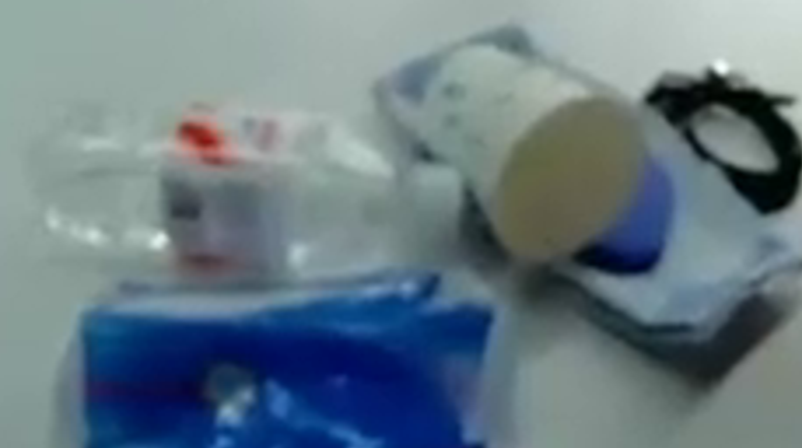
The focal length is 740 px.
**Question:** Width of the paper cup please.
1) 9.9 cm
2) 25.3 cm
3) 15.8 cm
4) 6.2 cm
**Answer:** 4

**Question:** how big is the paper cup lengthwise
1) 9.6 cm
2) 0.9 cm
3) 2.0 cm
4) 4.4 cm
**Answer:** 1

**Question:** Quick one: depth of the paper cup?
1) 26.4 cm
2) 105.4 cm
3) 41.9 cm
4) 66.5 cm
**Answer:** 1

